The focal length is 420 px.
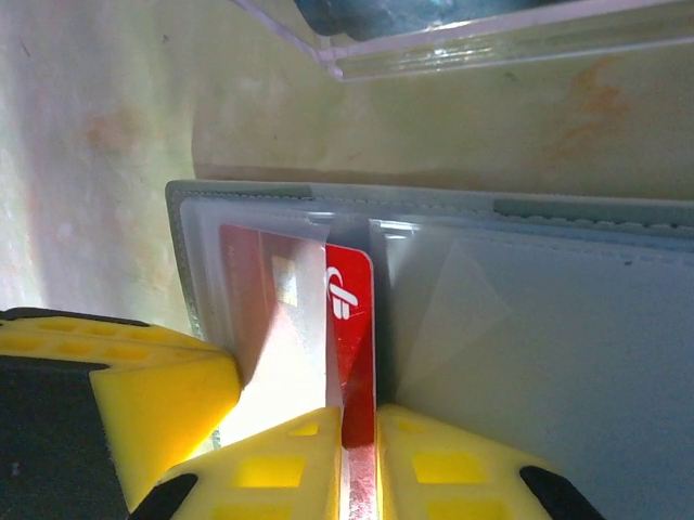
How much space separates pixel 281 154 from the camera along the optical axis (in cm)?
10.3

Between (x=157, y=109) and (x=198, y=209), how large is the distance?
0.04 m

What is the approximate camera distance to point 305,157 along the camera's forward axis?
9.8 cm

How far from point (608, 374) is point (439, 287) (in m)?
0.03

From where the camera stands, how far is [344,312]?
0.09 meters

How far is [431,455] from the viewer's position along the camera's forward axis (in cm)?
7.0

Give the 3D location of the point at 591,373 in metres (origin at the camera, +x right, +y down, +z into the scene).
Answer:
(0.040, 0.018, 0.069)

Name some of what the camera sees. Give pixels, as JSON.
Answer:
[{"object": "clear plastic box", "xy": [488, 33]}]

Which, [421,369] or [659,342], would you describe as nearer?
[659,342]

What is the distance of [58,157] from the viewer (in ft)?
0.67

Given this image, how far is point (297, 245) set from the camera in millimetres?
101

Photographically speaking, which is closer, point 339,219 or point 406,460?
point 406,460

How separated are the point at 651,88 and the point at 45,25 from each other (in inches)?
8.53

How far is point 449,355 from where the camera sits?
0.09 m

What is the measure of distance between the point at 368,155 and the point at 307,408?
71 millimetres

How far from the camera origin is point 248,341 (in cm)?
12.6

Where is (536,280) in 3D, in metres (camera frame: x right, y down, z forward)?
(0.031, 0.003, 0.071)
